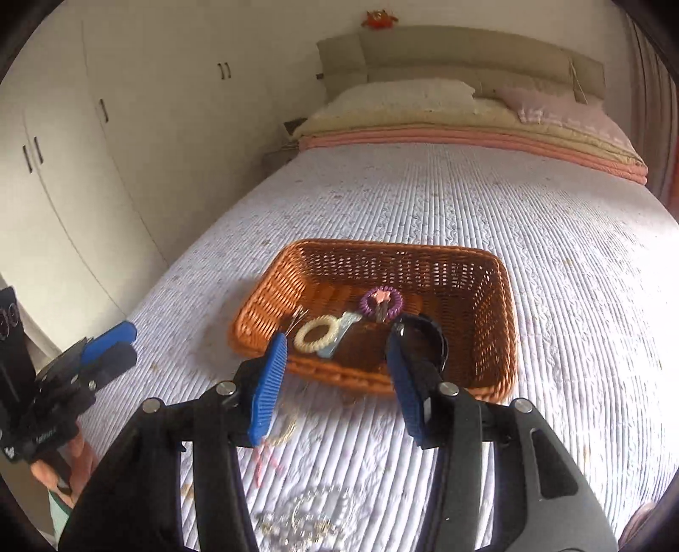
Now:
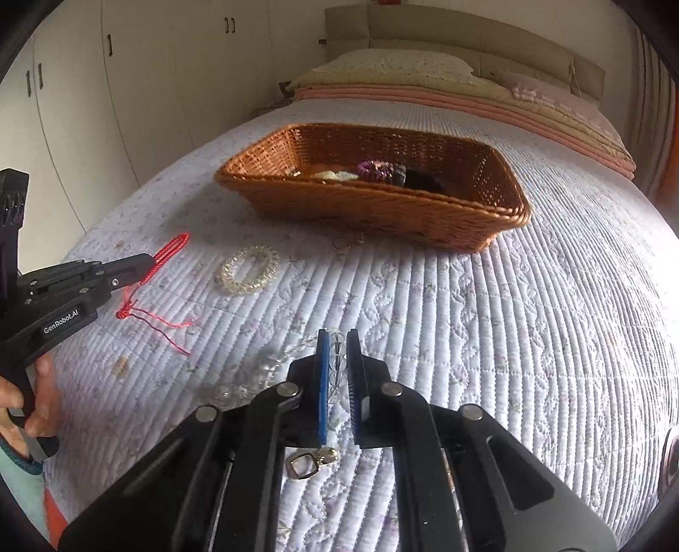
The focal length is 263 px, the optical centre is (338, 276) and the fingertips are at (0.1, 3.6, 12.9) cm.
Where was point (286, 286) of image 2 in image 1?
[305, 438]
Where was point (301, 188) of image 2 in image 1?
[306, 374]
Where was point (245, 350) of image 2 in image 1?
[280, 491]
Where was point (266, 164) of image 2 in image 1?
[275, 300]
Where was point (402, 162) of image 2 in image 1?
[406, 282]
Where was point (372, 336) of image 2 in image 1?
[369, 482]
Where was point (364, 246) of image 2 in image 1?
[366, 401]
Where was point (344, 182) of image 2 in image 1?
[345, 365]
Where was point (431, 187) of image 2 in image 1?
[432, 346]
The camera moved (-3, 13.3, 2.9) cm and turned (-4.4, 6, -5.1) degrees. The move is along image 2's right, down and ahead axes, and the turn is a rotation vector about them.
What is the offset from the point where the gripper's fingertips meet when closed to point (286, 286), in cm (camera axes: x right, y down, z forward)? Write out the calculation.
In image 1: (305, 438)
Lens distortion: too large to triangulate
Depth: about 19.9 cm
Right of the camera = (x - centre x) * depth / focal length = (286 - 338) * 19.9 / 263 = -3.9 cm
Down from the camera = (y - centre y) * depth / focal length = (286 - 276) * 19.9 / 263 = 0.8 cm
From the fingertips = (right, down, depth) - fingertips = (-3.9, 0.8, 19.9) - (0.1, 3.6, 12.9) = (-4.0, -2.8, 7.0) cm
Would the fingertips close on that exact spot? no
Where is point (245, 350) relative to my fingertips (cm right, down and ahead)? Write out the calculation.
In image 1: (280, 491)
Lens distortion: too large to triangulate
Depth: about 16.2 cm
Right of the camera: about -6.2 cm
Down from the camera: about 5.0 cm
From the fingertips = (right, down, depth) - fingertips = (-6.2, 5.0, 16.2) - (0.1, 3.6, 12.9) = (-6.3, 1.4, 3.3) cm
Would the fingertips close on that exact spot? no
